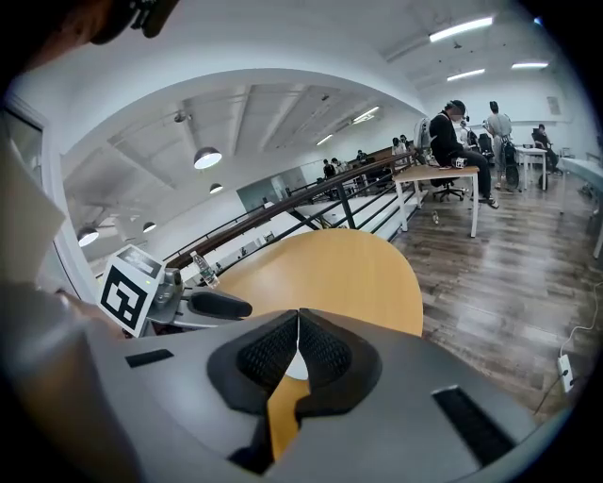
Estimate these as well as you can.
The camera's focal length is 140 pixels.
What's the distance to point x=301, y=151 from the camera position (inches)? 257.6in.
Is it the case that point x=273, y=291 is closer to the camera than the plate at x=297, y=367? No.
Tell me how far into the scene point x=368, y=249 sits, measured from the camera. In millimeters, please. 496mm.
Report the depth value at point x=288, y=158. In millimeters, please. 6443mm.
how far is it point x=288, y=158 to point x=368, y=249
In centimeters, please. 723.3cm.
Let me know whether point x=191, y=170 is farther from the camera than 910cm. No.
